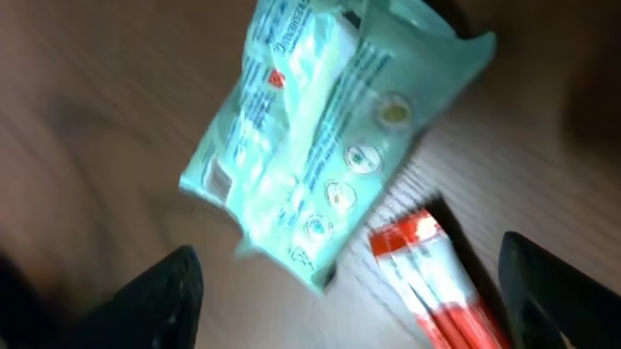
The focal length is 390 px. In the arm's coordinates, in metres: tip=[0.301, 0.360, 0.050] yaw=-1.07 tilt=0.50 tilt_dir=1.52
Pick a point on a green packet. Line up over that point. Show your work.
Green packet: at (325, 145)
Spot straight below the gripper: (408, 198)
Offset right in the image: about -0.022 m
Offset up in the image: about 0.023 m
Image right, in the arm's axes = (cos(yaw), sin(yaw)) = (cos(-1.07), sin(-1.07)) = (0.480, -0.877)
Image up, in the arm's axes = (-sin(yaw), cos(yaw)) = (0.877, 0.480)
Move = offset right * image right + offset up * image up = -0.022 * (0.480, -0.877) + 0.023 * (0.877, 0.480) = (0.010, 0.030) m
Goal = tip + move = (0.301, 0.360) + (0.010, 0.030) = (0.311, 0.390) m
Distance to move = sqrt(0.010^2 + 0.030^2) = 0.032 m
Lined up to begin with (within 0.02 m)? 0.032 >= 0.02, so no
